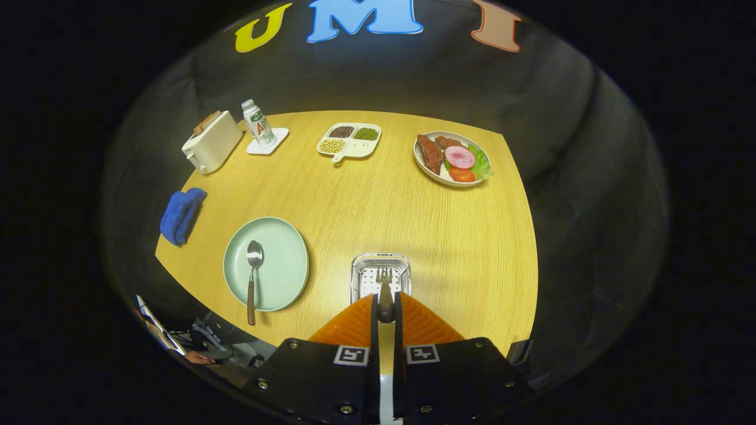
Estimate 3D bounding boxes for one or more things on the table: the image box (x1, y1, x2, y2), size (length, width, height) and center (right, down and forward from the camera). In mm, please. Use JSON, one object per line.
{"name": "light green plate", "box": [223, 217, 308, 311], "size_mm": [199, 197, 22], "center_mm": [-225, 107, 312]}

